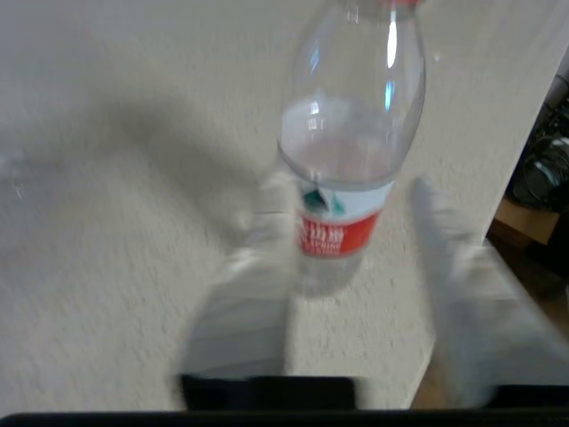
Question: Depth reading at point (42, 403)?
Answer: approximately 20.3 centimetres

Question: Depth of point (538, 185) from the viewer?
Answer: approximately 106.6 centimetres

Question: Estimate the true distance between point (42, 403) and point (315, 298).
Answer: approximately 15.5 centimetres

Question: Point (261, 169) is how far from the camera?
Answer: approximately 31.8 centimetres

